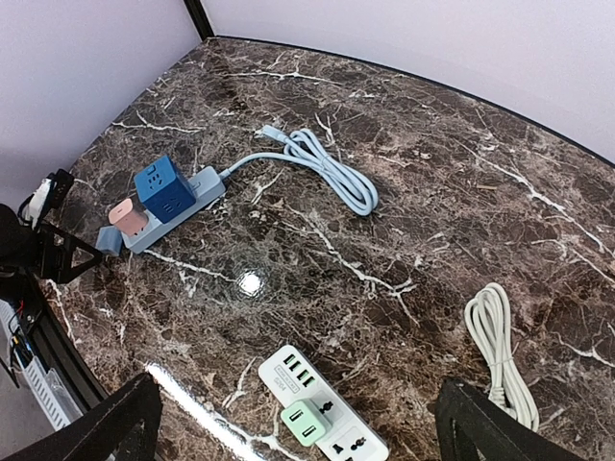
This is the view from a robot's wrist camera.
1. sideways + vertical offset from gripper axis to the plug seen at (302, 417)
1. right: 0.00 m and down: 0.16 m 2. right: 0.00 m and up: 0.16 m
1
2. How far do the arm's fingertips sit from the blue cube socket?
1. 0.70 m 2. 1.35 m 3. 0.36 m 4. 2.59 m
3
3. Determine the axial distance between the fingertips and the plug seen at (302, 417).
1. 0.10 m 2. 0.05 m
1
